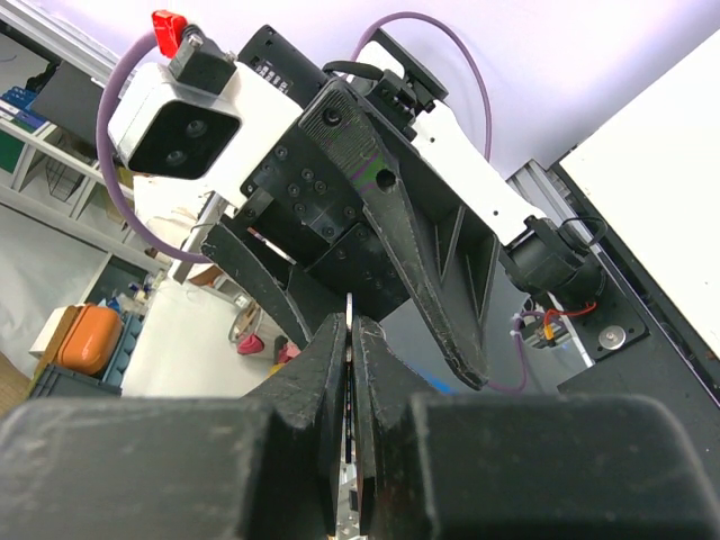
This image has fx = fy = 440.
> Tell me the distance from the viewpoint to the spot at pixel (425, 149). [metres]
0.54 m
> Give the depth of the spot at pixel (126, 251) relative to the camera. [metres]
2.70 m
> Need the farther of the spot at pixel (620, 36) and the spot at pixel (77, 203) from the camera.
The spot at pixel (77, 203)
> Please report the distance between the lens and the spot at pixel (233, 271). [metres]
0.21 m
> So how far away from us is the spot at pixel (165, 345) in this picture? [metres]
2.41 m
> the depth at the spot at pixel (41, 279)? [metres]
2.44 m
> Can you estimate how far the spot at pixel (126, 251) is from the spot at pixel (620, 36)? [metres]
2.75 m
